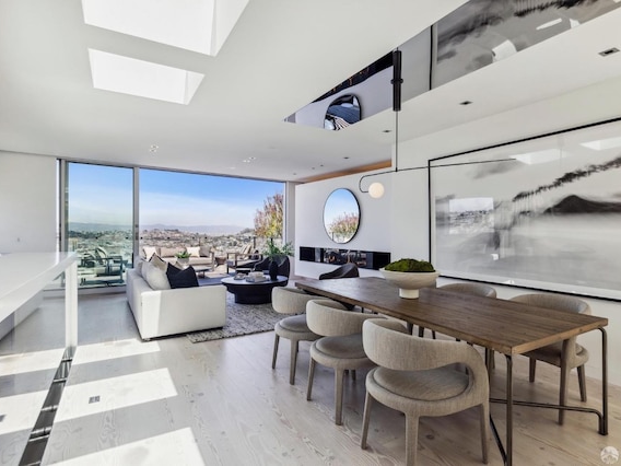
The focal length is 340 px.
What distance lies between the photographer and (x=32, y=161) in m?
6.51

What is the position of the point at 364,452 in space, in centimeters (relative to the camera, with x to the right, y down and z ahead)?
(33, 134, 206)

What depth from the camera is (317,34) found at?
7.91ft

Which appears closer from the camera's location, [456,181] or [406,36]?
[406,36]

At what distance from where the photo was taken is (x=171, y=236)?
9225 millimetres

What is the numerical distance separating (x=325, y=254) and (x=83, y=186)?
5277 millimetres

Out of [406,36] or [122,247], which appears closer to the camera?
[406,36]

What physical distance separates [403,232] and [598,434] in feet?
10.9

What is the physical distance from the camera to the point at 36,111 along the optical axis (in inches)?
161

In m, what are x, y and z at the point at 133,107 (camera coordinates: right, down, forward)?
(-2.00, -1.42, 3.95)

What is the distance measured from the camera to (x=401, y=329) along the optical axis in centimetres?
224

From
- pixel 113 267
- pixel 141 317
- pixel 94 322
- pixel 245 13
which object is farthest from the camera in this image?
pixel 113 267

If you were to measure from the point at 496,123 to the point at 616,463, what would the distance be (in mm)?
3320

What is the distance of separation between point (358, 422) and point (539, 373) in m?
2.01

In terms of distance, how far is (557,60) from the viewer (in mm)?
2683

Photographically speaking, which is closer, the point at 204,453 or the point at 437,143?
the point at 204,453

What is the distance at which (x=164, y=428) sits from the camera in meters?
2.36

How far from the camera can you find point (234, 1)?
7.53ft

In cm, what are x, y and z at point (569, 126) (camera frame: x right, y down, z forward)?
(255, -105, 323)

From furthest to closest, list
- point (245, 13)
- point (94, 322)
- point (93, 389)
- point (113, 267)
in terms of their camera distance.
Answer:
point (113, 267) → point (94, 322) → point (93, 389) → point (245, 13)

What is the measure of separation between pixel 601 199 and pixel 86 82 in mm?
4880

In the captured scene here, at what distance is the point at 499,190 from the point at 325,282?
2281 mm

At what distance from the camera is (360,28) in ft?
7.68
